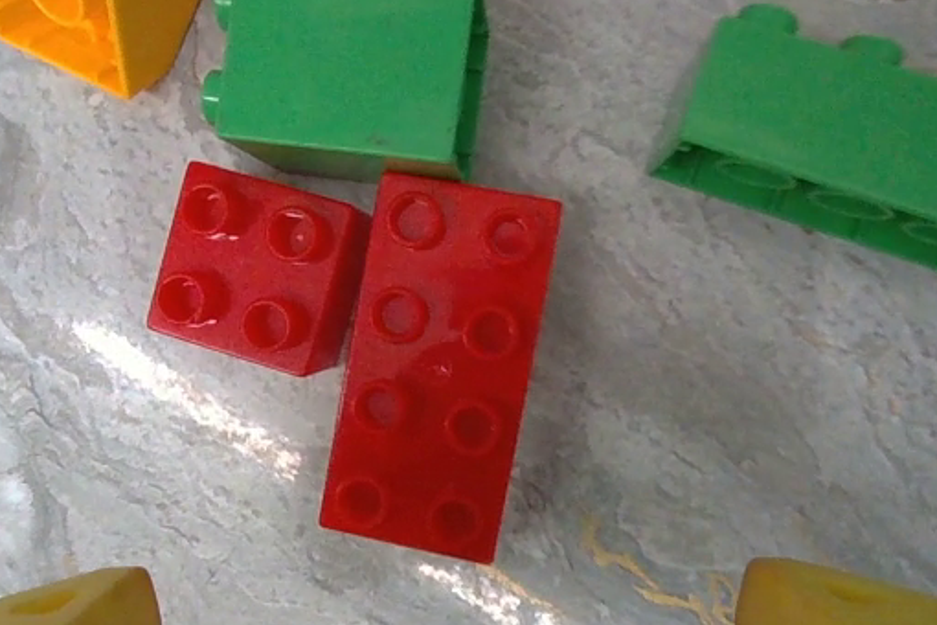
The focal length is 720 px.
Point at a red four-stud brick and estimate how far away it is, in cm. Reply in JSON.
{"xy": [252, 269], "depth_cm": 12.6}
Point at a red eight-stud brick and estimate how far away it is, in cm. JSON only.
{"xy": [443, 364], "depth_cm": 12.2}
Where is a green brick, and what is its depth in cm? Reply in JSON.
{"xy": [348, 57], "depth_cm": 11.0}
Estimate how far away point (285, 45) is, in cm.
11.1
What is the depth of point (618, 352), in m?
0.138
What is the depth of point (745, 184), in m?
0.131
